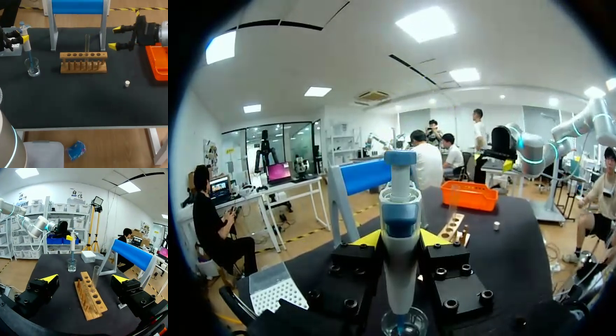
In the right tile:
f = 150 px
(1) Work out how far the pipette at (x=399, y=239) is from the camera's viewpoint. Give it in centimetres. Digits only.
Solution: 8.2
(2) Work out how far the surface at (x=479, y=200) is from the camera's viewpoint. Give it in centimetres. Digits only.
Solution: 61.7
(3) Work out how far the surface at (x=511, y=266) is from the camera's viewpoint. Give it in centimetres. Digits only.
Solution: 26.0
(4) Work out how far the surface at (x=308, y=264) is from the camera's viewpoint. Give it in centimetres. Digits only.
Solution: 31.4
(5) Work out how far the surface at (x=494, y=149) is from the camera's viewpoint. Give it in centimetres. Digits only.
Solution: 41.3
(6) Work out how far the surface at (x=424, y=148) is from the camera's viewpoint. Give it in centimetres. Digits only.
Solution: 173.0
